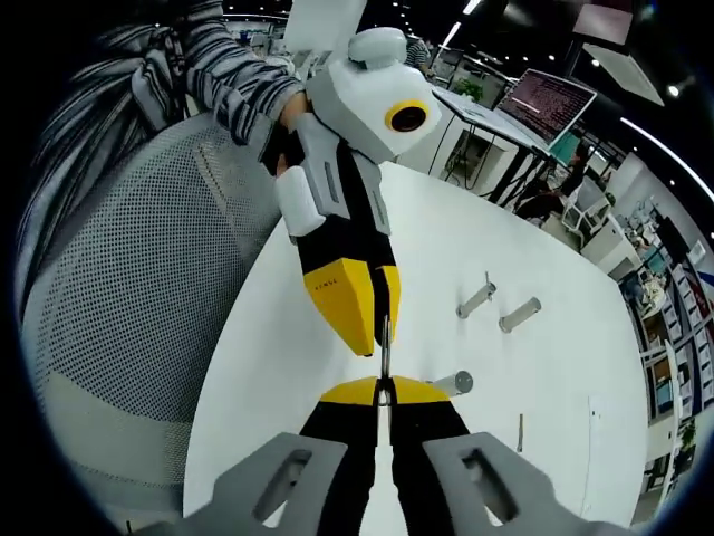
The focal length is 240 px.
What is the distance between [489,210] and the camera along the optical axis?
0.47m

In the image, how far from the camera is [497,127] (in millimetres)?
379

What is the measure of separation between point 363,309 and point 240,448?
17.6cm

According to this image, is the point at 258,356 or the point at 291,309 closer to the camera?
the point at 258,356

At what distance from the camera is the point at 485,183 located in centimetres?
179.9

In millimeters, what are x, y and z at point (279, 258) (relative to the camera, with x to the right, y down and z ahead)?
(-107, -17, 263)

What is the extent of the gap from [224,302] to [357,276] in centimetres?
21.6

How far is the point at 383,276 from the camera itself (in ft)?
0.45

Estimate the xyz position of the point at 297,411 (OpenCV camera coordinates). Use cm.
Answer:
(-6.4, 12.1, 17.5)

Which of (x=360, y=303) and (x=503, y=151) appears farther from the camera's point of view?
(x=503, y=151)

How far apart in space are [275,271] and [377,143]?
179 millimetres

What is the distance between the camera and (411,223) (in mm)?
360

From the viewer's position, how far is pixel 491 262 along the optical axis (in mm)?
361

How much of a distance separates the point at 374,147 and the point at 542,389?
363mm

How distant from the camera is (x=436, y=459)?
46mm

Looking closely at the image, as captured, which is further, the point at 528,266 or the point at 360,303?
the point at 528,266

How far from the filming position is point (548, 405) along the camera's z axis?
0.23 meters
